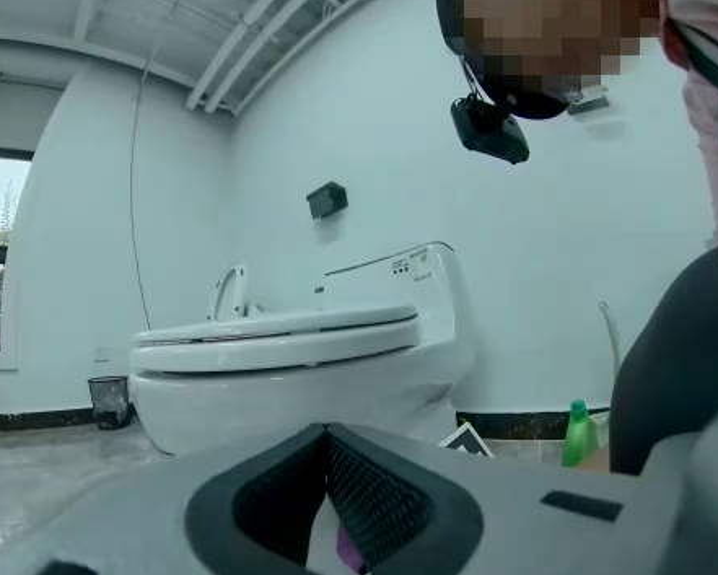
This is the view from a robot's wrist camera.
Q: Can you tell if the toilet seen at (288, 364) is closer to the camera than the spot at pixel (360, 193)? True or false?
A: true
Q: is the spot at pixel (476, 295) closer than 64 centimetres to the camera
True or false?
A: false
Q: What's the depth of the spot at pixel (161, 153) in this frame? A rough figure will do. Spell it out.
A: one hundred forty-five centimetres
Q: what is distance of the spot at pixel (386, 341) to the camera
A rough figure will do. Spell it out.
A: twenty-nine centimetres
